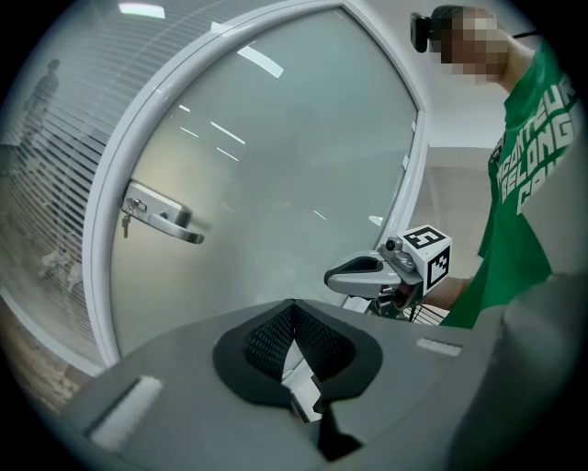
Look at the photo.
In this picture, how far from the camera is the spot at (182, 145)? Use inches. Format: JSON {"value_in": 8.9}
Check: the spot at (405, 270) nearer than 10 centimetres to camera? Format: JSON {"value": false}
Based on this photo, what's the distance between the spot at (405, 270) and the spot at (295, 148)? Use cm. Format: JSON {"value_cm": 37.1}
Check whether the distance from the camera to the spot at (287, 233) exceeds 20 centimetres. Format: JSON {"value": true}
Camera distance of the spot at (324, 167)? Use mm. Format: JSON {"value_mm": 396}
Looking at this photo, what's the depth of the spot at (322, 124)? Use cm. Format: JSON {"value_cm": 35.3}
